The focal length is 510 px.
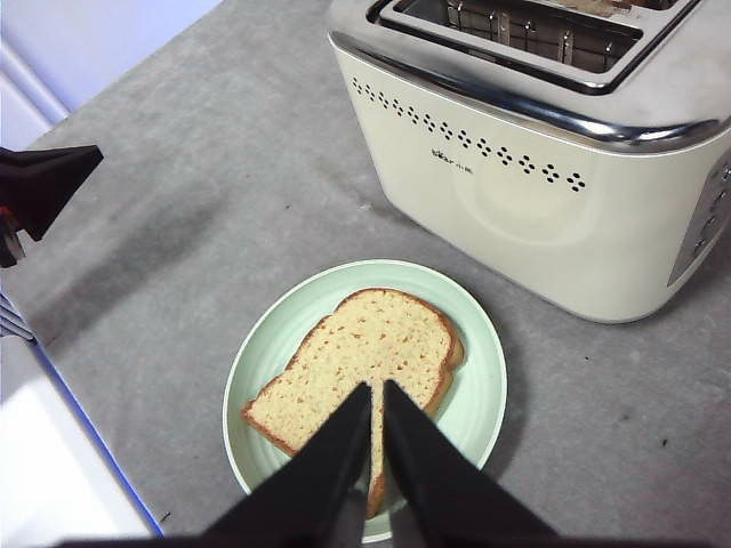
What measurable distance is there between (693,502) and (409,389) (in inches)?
6.79

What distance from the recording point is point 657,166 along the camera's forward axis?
0.220 meters

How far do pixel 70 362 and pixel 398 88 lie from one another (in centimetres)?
37.9

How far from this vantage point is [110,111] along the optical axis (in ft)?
2.251

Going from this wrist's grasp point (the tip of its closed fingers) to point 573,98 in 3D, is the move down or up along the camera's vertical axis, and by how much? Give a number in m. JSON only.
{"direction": "up", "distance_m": 0.107}

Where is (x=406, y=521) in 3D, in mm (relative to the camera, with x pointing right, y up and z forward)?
(5, -42, 88)

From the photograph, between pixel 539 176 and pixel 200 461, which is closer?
pixel 539 176

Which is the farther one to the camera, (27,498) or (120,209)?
(120,209)

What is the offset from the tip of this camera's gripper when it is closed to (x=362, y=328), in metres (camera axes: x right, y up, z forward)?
(-0.010, -0.012, 0.255)

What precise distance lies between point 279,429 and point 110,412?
0.543 feet

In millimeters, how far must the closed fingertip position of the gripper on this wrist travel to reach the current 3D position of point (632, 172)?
168

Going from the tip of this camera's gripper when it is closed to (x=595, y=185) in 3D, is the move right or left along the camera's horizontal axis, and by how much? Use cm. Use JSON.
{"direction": "right", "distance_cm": 10.2}

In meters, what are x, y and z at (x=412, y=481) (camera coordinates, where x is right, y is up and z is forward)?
(0.006, -0.032, 0.079)

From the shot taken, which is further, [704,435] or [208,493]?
[208,493]

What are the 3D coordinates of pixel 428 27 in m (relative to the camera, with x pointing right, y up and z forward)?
(0.030, 0.138, 0.291)

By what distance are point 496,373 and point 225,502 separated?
8.14 inches

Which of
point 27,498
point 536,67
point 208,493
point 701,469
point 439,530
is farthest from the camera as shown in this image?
point 27,498

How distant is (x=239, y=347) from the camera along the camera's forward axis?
0.428 meters

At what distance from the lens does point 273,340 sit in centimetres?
40.4

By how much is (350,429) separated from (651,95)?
202mm

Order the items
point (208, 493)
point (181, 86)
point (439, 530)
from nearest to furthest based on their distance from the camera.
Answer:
point (439, 530) → point (208, 493) → point (181, 86)

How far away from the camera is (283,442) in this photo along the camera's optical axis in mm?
350

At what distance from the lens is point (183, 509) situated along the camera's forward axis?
363mm

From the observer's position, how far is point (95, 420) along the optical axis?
422 mm

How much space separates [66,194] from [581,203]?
0.368 meters

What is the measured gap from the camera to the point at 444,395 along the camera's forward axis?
13.72 inches

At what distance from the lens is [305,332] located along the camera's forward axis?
1.330 feet
